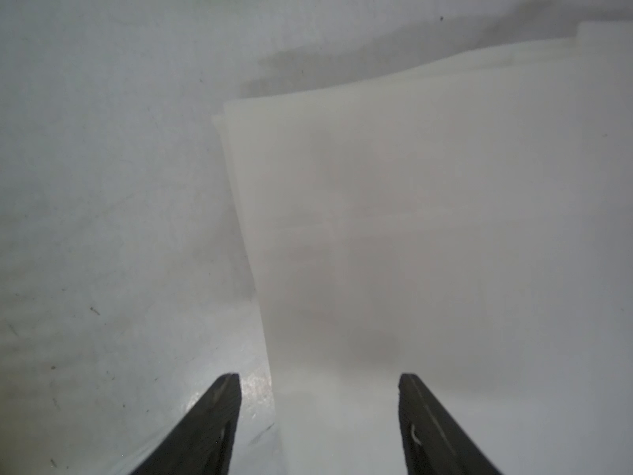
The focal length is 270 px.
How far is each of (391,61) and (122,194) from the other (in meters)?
0.13

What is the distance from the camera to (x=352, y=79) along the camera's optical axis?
0.384 ft

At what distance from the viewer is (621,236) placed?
122mm

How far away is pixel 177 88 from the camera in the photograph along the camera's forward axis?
0.382 feet

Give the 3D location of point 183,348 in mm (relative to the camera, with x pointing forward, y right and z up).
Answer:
(131, -65, -51)

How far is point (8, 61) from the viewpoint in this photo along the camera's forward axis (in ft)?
0.37

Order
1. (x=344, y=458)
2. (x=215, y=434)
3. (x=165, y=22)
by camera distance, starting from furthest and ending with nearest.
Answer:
1. (x=344, y=458)
2. (x=165, y=22)
3. (x=215, y=434)

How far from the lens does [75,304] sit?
0.12 m

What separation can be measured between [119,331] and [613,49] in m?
0.26

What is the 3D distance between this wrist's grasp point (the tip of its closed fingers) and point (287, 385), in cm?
4.9

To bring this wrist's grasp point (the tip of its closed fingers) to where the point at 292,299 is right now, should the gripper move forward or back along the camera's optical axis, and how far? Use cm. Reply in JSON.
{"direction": "forward", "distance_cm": 3.6}

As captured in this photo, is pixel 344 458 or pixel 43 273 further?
pixel 344 458

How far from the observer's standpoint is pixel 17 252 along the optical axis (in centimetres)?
12.1

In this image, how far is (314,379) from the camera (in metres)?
0.14

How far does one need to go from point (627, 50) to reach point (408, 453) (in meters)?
0.18

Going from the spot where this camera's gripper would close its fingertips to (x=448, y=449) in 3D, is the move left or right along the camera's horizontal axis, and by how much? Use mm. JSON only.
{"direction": "right", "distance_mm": 29}

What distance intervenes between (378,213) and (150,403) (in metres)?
0.14

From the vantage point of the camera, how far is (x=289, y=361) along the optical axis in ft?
0.44

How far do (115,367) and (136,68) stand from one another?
0.421 ft

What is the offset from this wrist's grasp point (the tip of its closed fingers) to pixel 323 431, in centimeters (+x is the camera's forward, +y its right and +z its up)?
(4.6, 0.2, -4.5)

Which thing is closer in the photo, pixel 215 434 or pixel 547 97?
pixel 215 434

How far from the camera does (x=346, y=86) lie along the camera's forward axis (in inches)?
4.61

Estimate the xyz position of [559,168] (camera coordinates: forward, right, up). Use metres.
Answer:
(0.119, 0.111, 0.029)

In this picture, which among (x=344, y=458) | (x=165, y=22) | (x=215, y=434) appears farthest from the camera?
(x=344, y=458)

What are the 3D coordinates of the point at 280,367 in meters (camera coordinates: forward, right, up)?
(0.135, -0.018, -0.061)

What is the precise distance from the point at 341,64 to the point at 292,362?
133 mm
